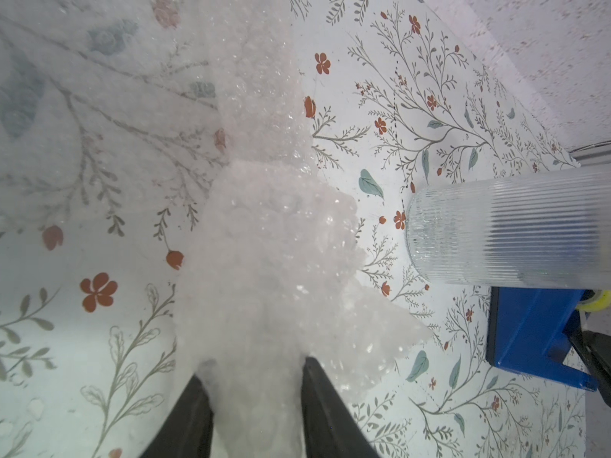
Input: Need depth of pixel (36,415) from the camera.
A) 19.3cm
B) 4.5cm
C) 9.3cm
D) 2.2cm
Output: C
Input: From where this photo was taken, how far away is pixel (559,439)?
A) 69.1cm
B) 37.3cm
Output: B
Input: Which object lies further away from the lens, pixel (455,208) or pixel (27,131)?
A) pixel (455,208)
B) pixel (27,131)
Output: A
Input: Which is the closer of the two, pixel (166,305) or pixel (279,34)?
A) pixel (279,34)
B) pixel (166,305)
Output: B
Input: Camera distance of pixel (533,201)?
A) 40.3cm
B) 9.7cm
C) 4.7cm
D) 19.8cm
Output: D
